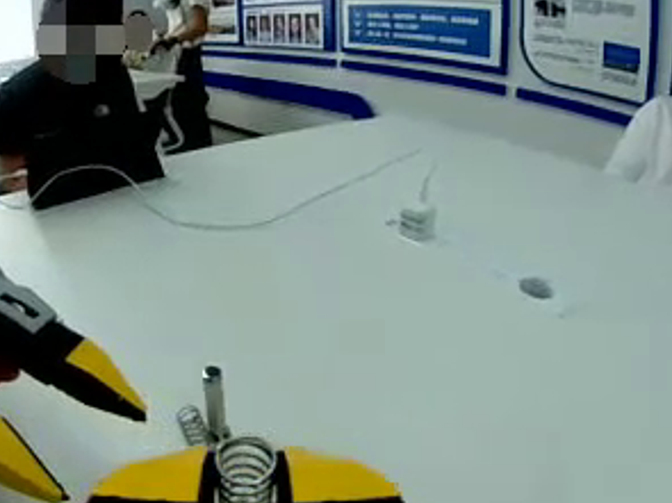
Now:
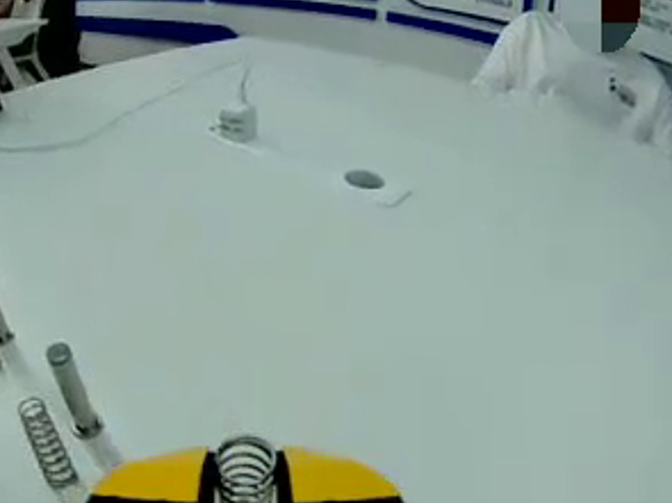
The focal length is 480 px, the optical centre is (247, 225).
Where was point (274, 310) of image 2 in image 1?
[479, 422]
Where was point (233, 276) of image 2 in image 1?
[439, 386]
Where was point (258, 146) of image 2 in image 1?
[438, 247]
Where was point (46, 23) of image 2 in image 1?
[182, 80]
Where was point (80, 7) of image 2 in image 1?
[208, 63]
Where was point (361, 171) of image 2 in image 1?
[533, 278]
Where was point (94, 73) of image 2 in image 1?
[255, 146]
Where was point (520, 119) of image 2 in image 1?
[660, 218]
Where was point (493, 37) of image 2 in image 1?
[620, 118]
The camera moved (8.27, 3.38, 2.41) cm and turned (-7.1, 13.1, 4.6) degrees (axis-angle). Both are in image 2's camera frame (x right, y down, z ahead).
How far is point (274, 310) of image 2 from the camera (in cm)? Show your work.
Same point in image 1: (479, 422)
Lens distortion: too large to triangulate
Depth by eye ≈ 30.8 cm
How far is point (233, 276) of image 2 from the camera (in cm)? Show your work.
Same point in image 1: (439, 386)
Lens distortion: too large to triangulate
Depth by eye ≈ 33.9 cm
